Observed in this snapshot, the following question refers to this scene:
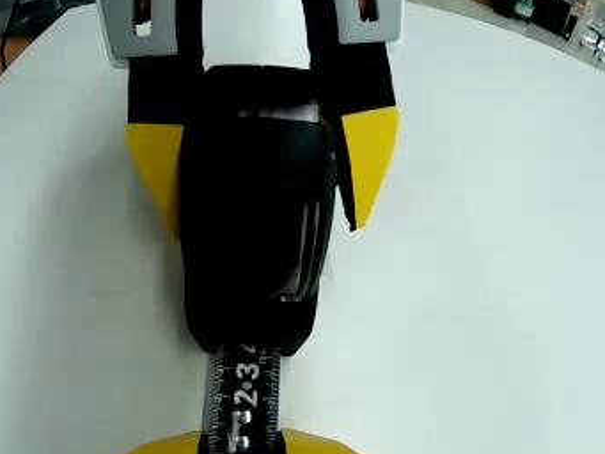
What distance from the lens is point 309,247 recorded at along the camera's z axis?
9.8cm

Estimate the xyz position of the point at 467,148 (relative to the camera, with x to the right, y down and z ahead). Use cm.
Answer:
(11.7, -5.6, 24.3)

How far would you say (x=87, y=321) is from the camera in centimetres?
13.6

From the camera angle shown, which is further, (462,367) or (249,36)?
(249,36)

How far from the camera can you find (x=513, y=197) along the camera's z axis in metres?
0.218

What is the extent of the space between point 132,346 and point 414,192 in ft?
0.538

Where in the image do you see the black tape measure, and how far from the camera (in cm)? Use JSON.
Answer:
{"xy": [247, 199], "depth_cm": 9.2}

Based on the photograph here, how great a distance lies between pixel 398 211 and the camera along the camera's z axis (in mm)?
195

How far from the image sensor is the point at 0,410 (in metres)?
0.103

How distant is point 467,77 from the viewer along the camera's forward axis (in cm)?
32.2

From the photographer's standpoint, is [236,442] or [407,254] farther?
[407,254]

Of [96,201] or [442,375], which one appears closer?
[442,375]

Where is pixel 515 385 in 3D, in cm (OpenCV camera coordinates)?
(10.0, 6.8, 14.1)

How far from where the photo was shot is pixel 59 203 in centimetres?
17.3

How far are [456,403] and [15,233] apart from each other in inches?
9.07

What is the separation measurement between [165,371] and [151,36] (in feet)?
0.393

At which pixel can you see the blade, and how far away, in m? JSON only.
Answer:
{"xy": [242, 394], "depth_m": 0.114}

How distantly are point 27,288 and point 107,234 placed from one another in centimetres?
4.8

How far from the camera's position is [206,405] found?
0.381 ft
